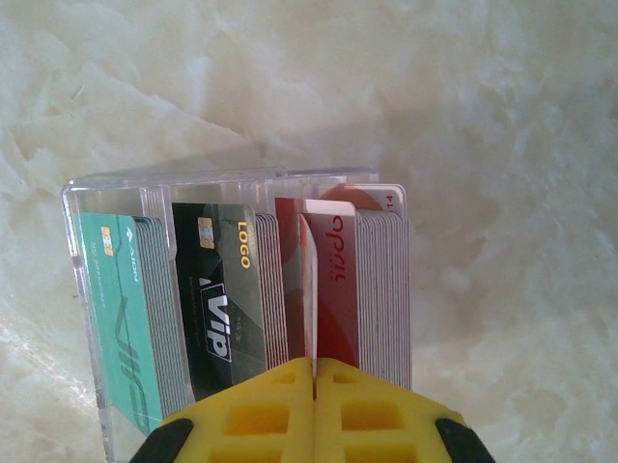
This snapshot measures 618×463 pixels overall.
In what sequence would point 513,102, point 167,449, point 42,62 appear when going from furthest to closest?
point 513,102, point 42,62, point 167,449

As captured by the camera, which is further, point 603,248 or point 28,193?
point 603,248

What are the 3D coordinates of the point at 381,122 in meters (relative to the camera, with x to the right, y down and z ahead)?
(0.035, -0.055, 0.182)

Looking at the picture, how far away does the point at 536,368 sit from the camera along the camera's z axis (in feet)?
0.73

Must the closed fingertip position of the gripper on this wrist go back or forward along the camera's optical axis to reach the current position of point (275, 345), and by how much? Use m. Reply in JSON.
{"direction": "forward", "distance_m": 0.032}

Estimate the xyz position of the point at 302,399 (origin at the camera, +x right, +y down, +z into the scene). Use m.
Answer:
(-0.001, 0.030, 0.070)

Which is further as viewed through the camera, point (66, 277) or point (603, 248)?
point (603, 248)

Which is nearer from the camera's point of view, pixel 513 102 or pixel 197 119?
pixel 197 119

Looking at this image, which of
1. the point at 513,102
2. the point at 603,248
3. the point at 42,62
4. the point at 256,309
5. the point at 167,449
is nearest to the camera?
the point at 167,449

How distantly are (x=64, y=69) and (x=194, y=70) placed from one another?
5.2cm

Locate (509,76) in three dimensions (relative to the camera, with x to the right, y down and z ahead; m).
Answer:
(0.101, -0.080, 0.190)

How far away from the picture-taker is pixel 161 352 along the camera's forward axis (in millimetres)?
129

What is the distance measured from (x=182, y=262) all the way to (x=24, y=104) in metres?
0.09

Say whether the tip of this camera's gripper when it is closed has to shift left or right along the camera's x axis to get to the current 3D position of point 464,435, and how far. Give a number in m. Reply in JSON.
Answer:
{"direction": "right", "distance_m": 0.024}

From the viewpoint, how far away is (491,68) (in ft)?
0.62

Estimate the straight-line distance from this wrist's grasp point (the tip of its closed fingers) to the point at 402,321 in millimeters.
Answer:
34

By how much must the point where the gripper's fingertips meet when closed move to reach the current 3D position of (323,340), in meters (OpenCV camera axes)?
(0.004, -0.002, 0.027)

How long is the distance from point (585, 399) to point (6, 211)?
32.7 centimetres

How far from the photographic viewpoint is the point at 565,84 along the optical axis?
0.20m

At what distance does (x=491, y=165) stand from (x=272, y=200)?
0.432ft

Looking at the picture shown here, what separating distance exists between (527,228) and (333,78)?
0.13 metres

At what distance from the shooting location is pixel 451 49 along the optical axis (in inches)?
7.19

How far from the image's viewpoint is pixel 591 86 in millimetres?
199

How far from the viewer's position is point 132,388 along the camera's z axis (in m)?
0.15

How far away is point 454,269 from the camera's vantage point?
20.1 centimetres

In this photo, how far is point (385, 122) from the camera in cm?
18.2

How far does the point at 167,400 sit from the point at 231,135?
11.1 cm
